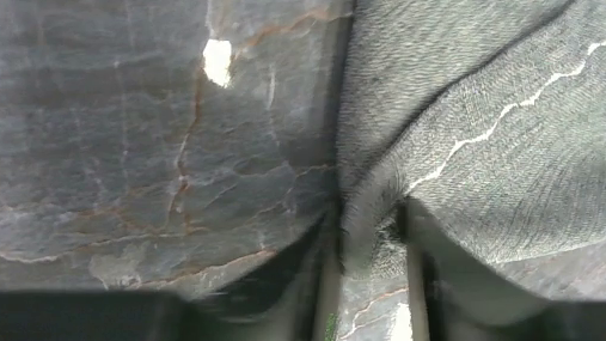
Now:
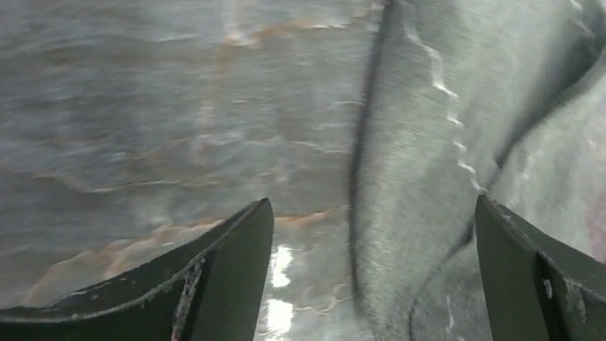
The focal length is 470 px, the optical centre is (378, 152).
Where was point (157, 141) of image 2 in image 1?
[118, 190]
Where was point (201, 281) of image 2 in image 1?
on the gripper
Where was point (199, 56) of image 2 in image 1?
[168, 78]
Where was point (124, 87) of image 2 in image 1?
[65, 133]
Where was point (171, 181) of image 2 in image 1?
[141, 232]
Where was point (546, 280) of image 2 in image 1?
on the gripper
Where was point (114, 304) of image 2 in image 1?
on the gripper
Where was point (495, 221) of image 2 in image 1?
on the gripper
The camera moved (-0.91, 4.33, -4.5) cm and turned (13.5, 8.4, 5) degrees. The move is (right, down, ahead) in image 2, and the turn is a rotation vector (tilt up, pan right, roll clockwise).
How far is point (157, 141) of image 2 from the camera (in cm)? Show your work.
In image 1: (118, 190)
Lens distortion: small
With the camera's turn undone = (118, 190) rotated by (-13.5, -8.4, -5) degrees = (10, 347)
Disparity in y = 347 − 141 = 206 px
Pixels from centre = 347 − 152 = 195 px
Depth = (focal length × move down − pixels from centre × move ahead) ÷ disparity = (470 × 4.33 − 195 × (-4.5)) ÷ 206 = (2035.1 − (-877.5)) ÷ 206 = 2912.6 ÷ 206 = 14.1 cm
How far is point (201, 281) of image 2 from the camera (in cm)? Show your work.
In image 1: it moves with the camera, so can't triangulate
Depth ≈ 9.1 cm
